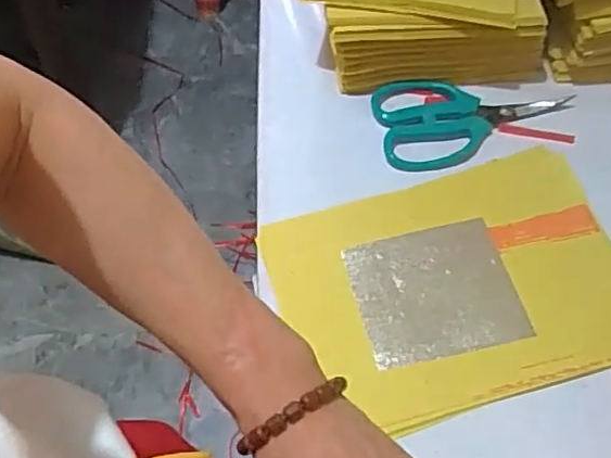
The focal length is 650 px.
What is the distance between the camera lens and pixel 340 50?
0.497 m

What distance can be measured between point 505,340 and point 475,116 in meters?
0.186

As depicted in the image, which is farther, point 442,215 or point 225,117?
point 225,117

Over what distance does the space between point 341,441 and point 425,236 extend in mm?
191

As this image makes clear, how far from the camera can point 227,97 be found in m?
1.819

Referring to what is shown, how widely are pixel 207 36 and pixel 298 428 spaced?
71.63 inches

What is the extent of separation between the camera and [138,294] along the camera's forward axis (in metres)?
0.308

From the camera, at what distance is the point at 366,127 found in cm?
50.5

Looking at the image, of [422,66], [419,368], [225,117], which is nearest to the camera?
[419,368]

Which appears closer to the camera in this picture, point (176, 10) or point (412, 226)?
point (412, 226)

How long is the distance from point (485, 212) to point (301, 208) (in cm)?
13.0

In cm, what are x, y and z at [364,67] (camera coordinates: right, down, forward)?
(4.5, -12.5, 50.7)

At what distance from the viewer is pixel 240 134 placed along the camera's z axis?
5.609 ft

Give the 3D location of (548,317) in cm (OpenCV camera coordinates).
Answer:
(15.4, 5.6, 41.5)

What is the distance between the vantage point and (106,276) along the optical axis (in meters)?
0.308

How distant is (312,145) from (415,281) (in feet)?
0.456

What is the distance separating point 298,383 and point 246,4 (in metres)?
1.775

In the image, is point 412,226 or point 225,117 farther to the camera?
point 225,117

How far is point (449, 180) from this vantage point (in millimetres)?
476

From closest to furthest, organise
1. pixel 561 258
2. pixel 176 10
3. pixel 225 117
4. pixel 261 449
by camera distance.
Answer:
pixel 261 449 → pixel 561 258 → pixel 225 117 → pixel 176 10

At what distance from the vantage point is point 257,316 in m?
0.319

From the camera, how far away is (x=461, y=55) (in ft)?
1.677

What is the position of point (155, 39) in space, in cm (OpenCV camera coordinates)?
(-42.0, -53.2, 183.7)
